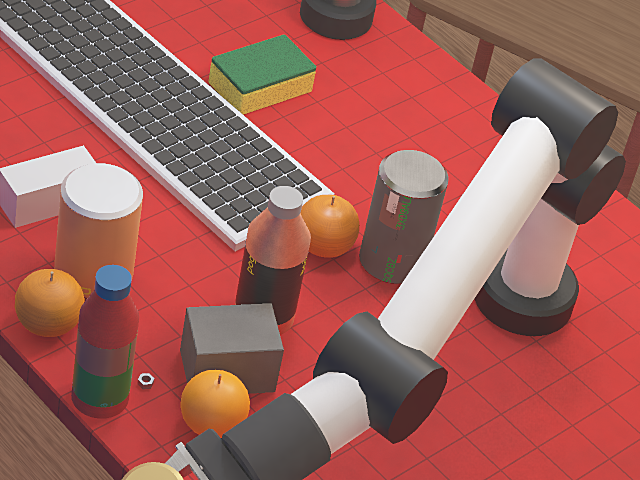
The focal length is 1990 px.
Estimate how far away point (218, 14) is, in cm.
218.0
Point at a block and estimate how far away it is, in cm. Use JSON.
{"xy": [38, 185], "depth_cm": 188.0}
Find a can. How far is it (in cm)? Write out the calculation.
Position in the image: (402, 214)
Edges: (386, 282), (419, 151)
Size in pixels = sqrt((419 - 386)^2 + (282 - 151)^2) = 135 px
True size ≈ 13.3 cm
Depth = focal length * true size / size in pixels = 1990 * 13.3 / 135 = 196.1 cm
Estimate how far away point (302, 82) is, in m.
2.086
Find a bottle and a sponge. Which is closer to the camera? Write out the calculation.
Bottle: pixel (105, 345), depth ≈ 167.6 cm
Sponge: pixel (262, 74), depth ≈ 206.1 cm
Comparison: 167.6 < 206.1
Closer: bottle
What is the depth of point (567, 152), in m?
1.673
